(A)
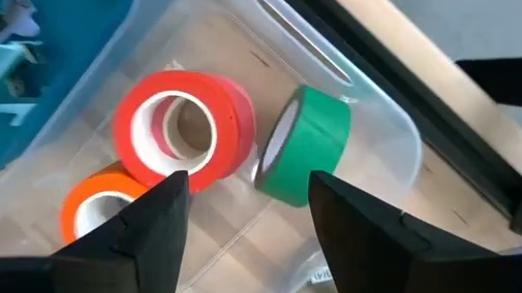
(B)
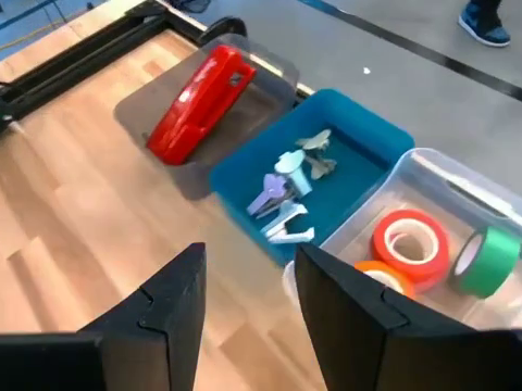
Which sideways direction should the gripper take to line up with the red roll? Right.
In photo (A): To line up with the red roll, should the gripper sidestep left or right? Left.
